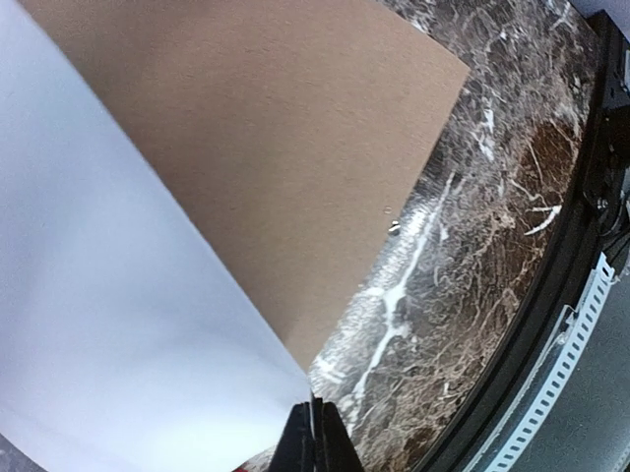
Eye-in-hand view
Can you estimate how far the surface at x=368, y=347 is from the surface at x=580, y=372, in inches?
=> around 10.3 inches
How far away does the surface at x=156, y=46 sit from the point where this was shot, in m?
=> around 0.190 metres
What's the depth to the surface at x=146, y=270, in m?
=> around 0.181 metres
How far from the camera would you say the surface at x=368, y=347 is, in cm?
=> around 22.3 centimetres
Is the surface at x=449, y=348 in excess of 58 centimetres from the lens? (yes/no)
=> no
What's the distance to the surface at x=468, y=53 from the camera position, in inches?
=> around 8.9 inches
